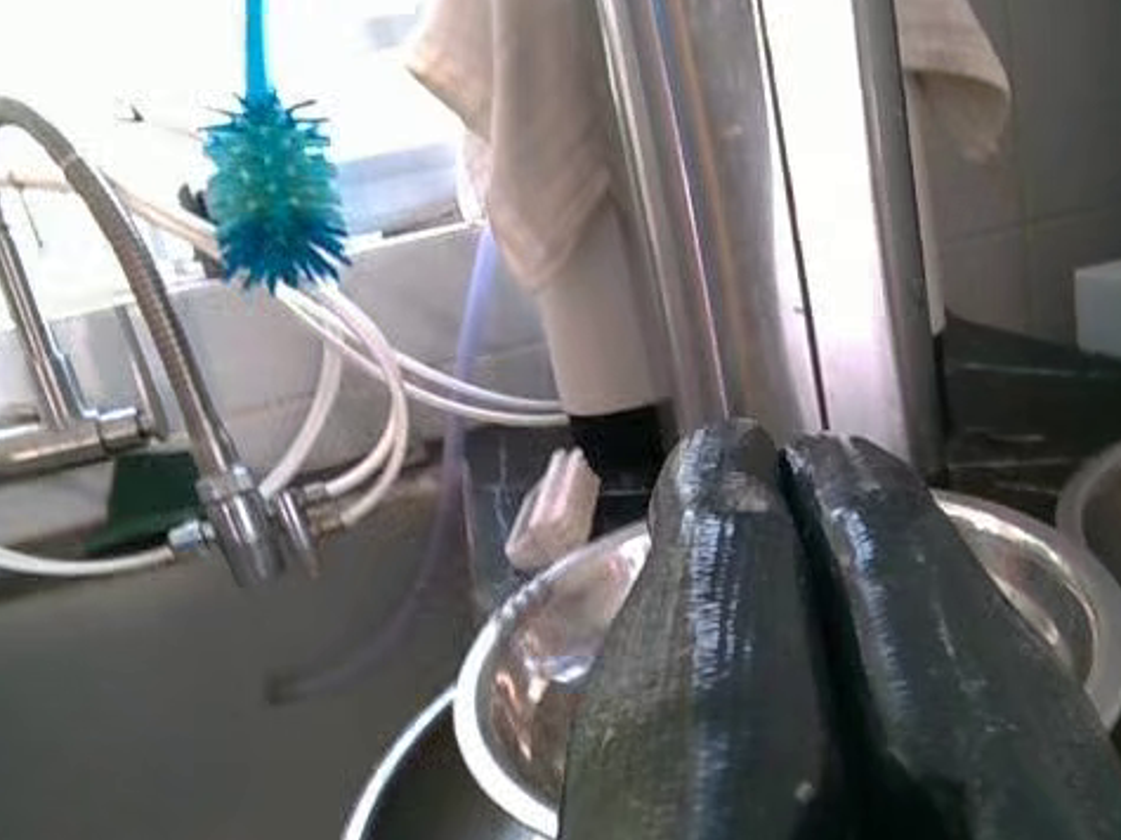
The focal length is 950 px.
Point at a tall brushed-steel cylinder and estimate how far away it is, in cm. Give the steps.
Location: (744, 3)
Edge pixels: (632, 200), (908, 168)
Span in pixels = √((908 − 632)² + (200 − 168)²) = 278 px
Real span ≈ 10.3 cm
Depth = focal length × real span / span in pixels = 950 × 10.3 / 278 = 35.2 cm
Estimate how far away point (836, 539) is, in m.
0.074
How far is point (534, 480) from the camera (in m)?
0.489
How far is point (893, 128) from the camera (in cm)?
34.5
